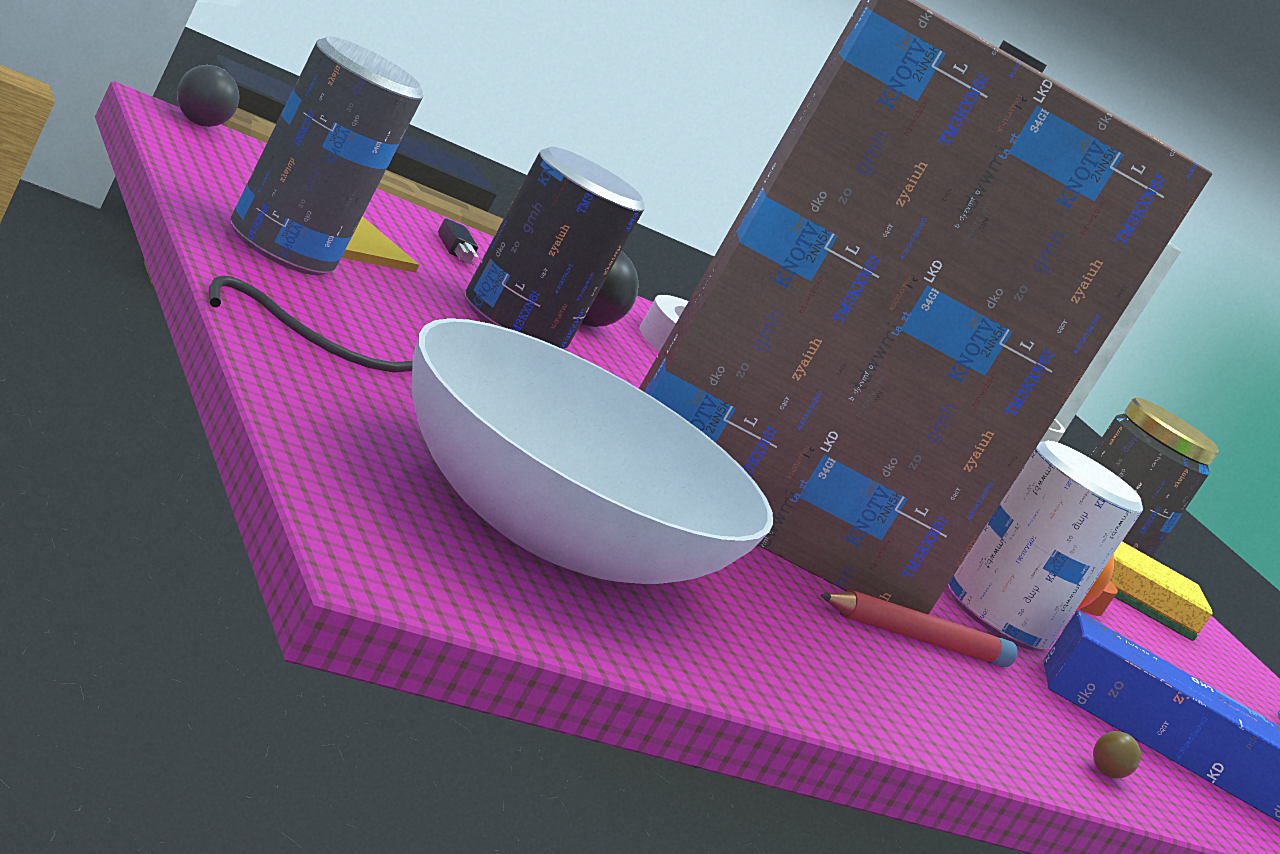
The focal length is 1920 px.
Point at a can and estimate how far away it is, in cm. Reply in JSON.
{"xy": [326, 156], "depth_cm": 105.9}
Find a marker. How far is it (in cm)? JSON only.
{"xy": [922, 627], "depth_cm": 105.8}
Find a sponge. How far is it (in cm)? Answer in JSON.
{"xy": [1159, 592], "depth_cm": 138.3}
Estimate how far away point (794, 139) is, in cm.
101.6
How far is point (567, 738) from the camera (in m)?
2.767
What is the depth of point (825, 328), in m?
1.034
